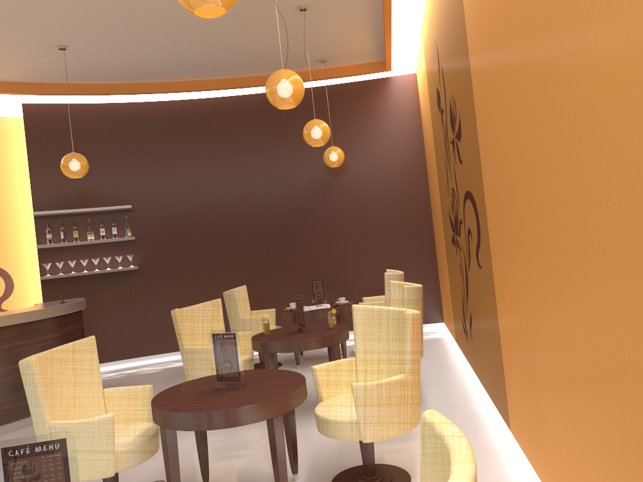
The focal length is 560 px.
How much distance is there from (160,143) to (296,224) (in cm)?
233

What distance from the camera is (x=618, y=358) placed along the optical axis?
65.1 inches

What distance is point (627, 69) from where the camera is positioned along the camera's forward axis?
139cm

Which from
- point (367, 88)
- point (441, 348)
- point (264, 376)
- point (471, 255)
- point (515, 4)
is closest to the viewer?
point (515, 4)

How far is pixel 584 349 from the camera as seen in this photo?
1956mm

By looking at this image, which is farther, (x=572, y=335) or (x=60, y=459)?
(x=572, y=335)

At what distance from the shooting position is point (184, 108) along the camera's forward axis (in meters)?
8.27

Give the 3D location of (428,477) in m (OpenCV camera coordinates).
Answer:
(0.25, 0.55, 1.29)

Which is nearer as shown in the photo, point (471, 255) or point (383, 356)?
point (383, 356)

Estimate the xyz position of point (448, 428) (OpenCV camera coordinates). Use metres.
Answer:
(0.28, 0.42, 1.24)

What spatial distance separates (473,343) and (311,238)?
3766mm

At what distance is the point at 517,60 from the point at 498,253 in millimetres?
1290

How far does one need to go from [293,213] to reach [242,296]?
1734 millimetres

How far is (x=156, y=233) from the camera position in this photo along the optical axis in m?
8.15

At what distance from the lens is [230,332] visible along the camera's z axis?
10.4 feet

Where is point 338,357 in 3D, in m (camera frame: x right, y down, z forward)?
(0.15, 0.98, 4.70)

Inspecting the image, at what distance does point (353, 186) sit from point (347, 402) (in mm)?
5248

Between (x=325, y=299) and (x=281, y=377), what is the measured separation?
142 inches

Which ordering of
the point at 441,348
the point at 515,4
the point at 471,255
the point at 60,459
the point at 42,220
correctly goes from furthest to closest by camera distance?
the point at 42,220 → the point at 441,348 → the point at 471,255 → the point at 515,4 → the point at 60,459

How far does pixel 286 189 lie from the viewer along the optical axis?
836 centimetres

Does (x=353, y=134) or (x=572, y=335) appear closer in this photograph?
(x=572, y=335)

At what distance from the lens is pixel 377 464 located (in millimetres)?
3534

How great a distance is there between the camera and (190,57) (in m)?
7.13
